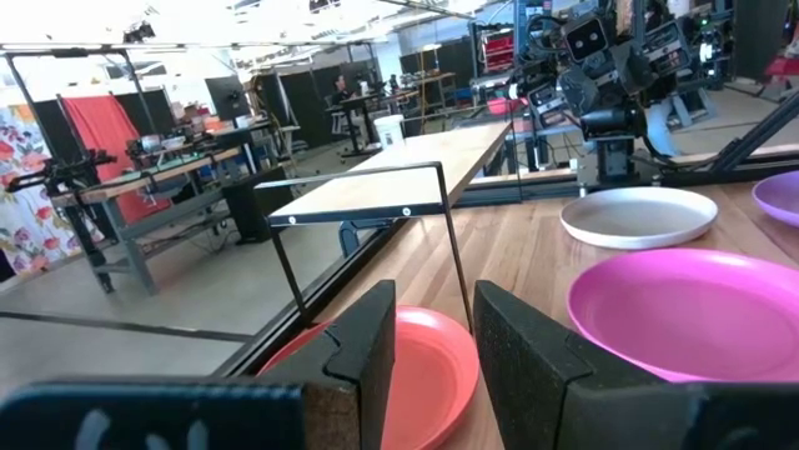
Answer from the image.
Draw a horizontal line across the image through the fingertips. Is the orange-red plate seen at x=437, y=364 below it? Yes.
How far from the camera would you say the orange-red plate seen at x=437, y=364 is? The orange-red plate lies at roughly 36.7 centimetres from the camera.
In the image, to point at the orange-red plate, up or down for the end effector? In the wrist camera image, pointing straight at the orange-red plate requires the gripper to move down.
